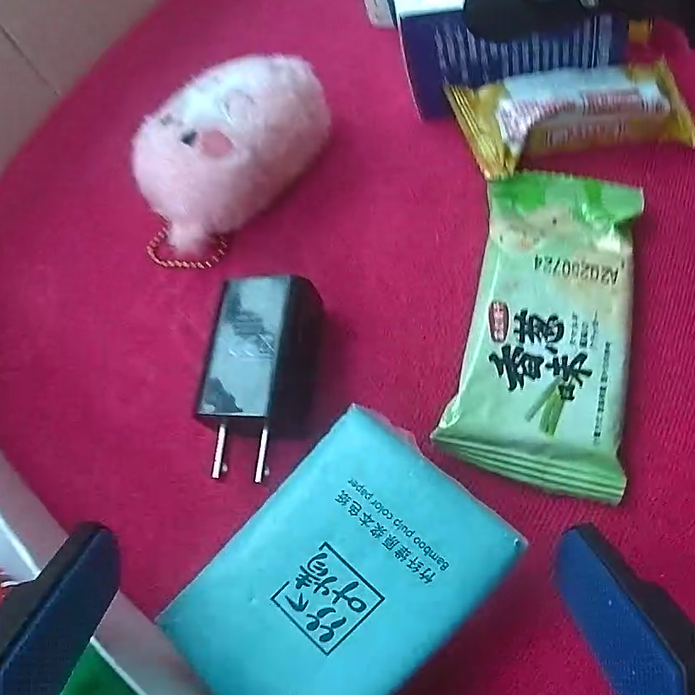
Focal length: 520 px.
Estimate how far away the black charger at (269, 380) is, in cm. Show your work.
Physical size ≈ 3.1 cm
Endpoints: (203, 365), (313, 390)
Apparent size = √((313 - 203)² + (390 - 365)²) = 113 px
Depth = focal length · physical size / apparent size = 520 · 3.1 / 113 = 14.3 cm
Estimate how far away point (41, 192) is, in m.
0.236
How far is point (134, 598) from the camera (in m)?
0.140
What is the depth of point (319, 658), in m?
0.097
